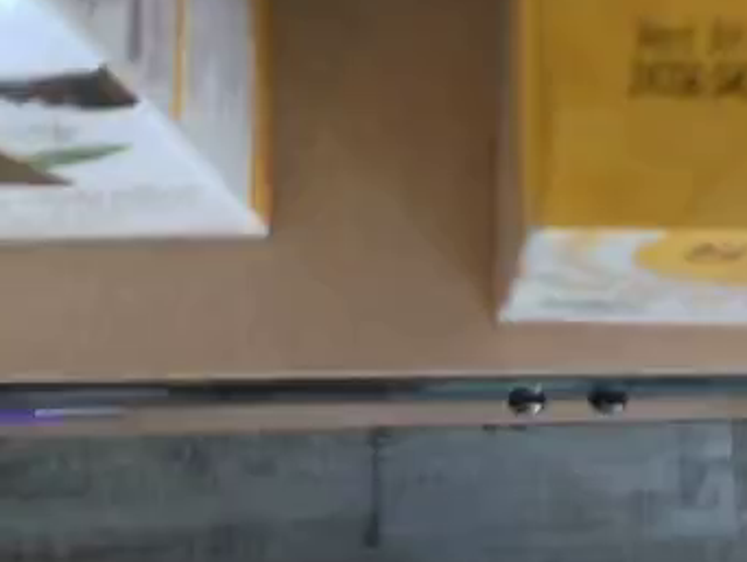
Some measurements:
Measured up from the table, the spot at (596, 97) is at 13.5cm.
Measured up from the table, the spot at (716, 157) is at 13.5cm.
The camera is 27.9cm above the table.
